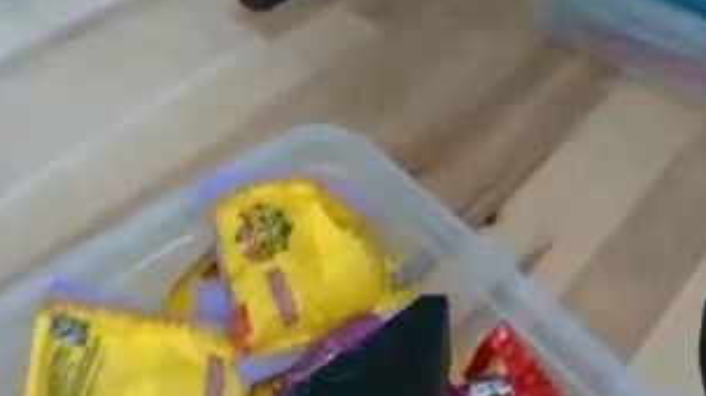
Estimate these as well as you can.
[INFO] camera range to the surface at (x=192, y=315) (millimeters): 312
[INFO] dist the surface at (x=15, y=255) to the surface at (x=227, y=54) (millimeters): 166
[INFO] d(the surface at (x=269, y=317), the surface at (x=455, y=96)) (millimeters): 220
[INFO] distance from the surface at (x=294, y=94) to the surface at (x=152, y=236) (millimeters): 137
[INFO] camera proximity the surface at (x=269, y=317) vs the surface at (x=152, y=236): surface at (x=269, y=317)
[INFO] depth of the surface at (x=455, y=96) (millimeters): 458
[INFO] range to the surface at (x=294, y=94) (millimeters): 455
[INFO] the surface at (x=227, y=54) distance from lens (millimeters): 473
